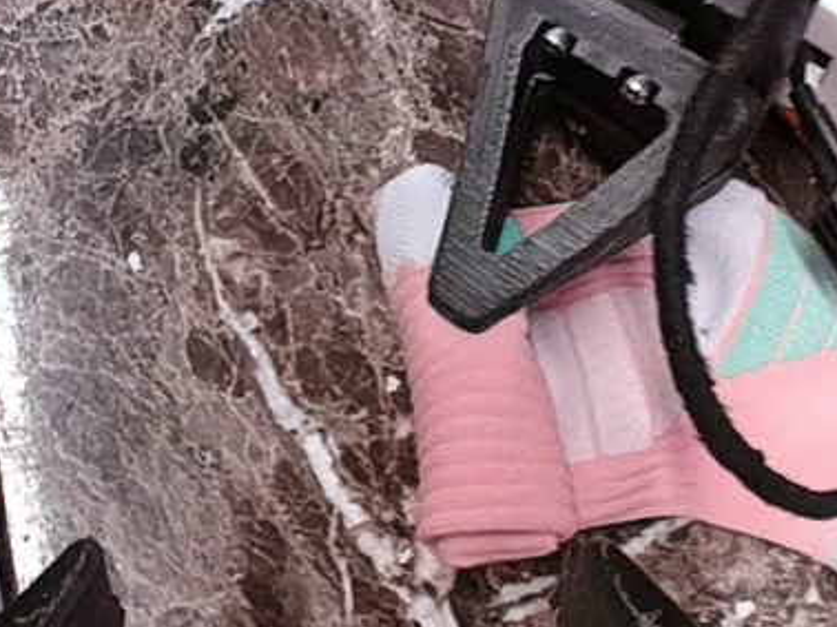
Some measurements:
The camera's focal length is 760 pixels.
> How far the fingers are from the pink sock?
A: 75 mm
B: 129 mm
C: 44 mm
D: 223 mm
A
